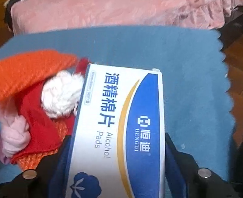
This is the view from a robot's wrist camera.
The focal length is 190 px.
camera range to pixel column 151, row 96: 12 centimetres
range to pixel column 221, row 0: 82 centimetres
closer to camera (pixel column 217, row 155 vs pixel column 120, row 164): pixel column 120, row 164
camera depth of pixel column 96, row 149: 10 centimetres
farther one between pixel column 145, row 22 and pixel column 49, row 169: pixel column 145, row 22
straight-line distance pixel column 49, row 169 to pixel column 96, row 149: 3 centimetres
